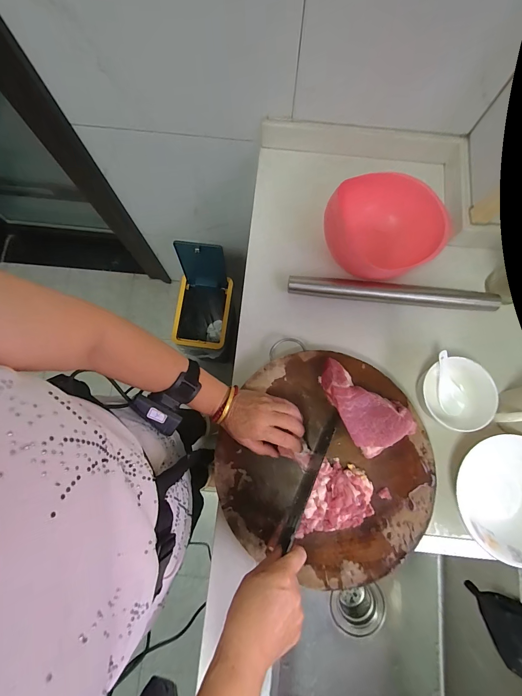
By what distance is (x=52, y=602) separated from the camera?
0.16m

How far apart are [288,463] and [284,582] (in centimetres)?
16.1

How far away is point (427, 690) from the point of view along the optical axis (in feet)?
1.96

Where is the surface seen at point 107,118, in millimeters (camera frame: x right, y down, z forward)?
(-324, -486, 626)

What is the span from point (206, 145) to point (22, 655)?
2.689 ft

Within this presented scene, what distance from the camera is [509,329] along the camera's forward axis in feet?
1.81

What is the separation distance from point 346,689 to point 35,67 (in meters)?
1.34

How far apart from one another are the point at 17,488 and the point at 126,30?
695 mm

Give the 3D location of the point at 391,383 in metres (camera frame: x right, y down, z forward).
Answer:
(0.214, 0.059, 0.486)

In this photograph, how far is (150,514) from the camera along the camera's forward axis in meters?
0.27

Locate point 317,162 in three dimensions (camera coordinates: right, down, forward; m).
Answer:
(0.120, -0.392, 0.624)

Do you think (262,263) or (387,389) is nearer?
(387,389)

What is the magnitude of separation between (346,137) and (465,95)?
0.20 meters

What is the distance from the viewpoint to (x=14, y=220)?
1352mm

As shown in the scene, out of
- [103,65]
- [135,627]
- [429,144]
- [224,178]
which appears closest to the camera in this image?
[135,627]

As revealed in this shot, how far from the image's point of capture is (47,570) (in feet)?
0.54

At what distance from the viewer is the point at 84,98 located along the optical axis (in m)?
0.59

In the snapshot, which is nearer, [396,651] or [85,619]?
[85,619]

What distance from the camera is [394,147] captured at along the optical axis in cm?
60.2

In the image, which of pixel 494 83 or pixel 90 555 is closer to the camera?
pixel 90 555

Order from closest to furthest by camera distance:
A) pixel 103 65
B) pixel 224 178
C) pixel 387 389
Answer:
pixel 387 389
pixel 103 65
pixel 224 178

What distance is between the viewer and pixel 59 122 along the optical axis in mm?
654

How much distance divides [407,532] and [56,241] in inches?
66.55
